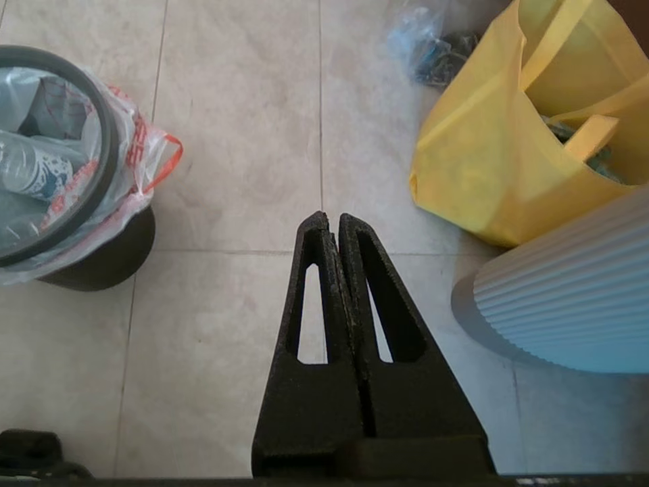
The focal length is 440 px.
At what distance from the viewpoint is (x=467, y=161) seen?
0.640 m

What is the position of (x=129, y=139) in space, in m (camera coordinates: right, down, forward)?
(-0.220, -0.116, 0.473)

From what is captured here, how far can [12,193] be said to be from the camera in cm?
51.6

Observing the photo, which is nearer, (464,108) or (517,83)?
(517,83)

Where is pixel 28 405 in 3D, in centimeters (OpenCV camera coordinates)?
(-43.2, 23.5, 59.9)

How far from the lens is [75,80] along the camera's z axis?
0.451 m

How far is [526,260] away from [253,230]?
1.336 ft

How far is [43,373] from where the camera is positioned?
24.04 inches

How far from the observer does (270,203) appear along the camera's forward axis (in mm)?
731

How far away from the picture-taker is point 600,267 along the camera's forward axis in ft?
1.333

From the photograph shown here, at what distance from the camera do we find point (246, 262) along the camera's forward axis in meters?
0.697

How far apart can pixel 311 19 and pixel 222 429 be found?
0.762 metres

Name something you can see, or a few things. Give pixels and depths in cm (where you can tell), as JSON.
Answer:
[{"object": "yellow tote", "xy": [476, 168], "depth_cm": 63.1}, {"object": "bin", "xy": [104, 253]}]

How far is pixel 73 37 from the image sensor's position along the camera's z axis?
78.4cm

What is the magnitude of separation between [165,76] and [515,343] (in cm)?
73.4

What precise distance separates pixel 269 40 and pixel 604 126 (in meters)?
0.600

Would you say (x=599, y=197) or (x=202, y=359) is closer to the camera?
(x=599, y=197)
